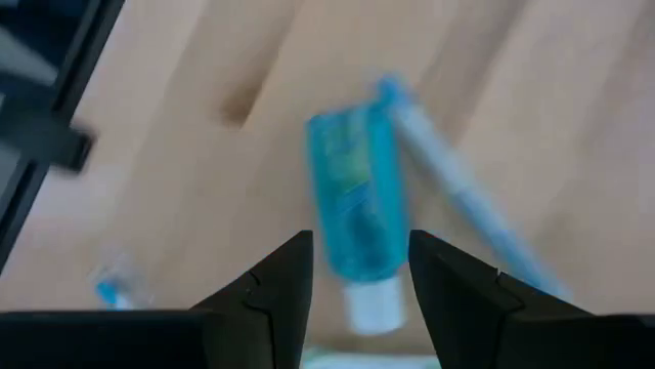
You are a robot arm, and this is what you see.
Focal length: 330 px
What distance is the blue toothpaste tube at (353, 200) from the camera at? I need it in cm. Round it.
15

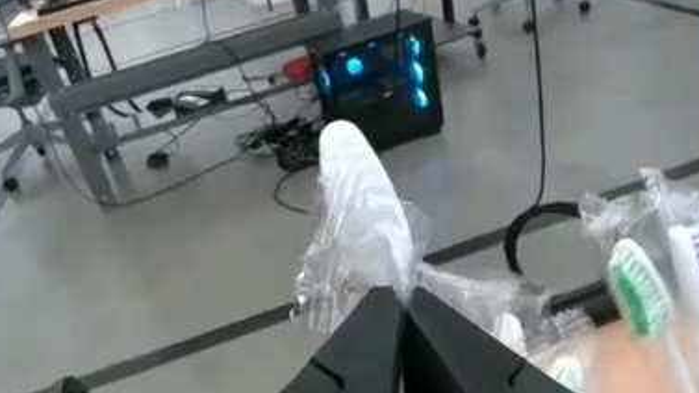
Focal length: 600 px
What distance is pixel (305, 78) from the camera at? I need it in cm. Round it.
254

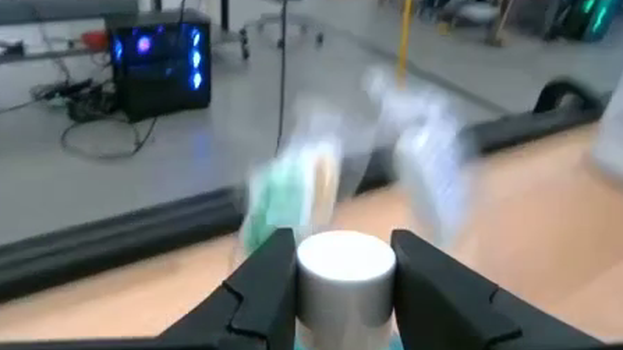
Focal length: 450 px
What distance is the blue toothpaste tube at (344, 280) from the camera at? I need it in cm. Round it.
9

